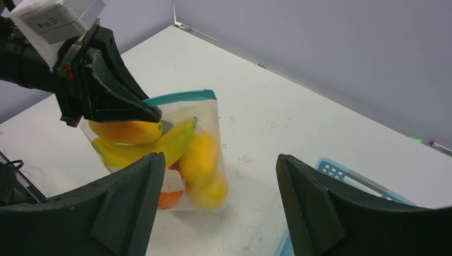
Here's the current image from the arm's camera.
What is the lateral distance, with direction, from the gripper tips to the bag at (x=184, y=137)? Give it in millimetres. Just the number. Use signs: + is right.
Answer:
-51
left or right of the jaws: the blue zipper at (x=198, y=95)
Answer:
left
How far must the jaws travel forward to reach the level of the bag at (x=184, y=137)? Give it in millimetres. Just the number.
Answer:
110
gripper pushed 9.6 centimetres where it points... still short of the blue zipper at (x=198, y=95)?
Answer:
Yes
